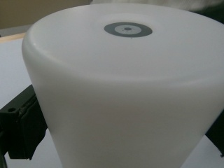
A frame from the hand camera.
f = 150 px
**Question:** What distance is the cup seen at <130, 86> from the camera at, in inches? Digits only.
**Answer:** 1.6

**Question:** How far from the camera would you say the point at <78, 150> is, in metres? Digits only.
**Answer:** 0.061

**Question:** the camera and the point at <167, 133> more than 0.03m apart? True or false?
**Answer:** true

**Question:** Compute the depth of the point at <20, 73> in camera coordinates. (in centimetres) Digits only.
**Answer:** 25.4

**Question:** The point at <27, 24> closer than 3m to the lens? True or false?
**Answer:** true

